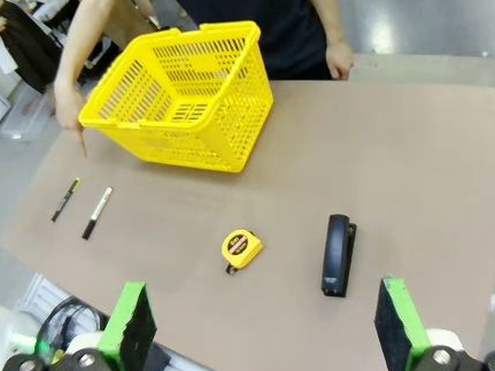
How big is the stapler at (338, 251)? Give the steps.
Real size ≈ 12.0 cm
Endpoints: (332, 296), (344, 215)
Apparent size = sqrt((344 - 332)^2 + (296 - 215)^2) = 82 px
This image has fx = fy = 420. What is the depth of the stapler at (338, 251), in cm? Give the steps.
Distance from the camera = focal length * real size / apparent size = 420 * 12.0 / 82 = 61.5 cm
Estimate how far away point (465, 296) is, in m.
0.503
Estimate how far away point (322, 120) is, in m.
0.794
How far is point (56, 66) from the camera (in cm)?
228.0
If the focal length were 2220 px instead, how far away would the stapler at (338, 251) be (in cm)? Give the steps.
Distance from the camera = focal length * real size / apparent size = 2220 * 12.0 / 82 = 324.9 cm
